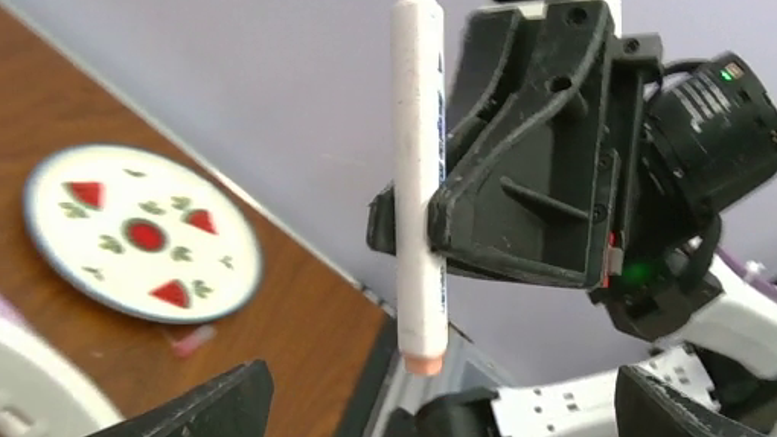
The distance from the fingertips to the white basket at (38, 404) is 0.238 meters.
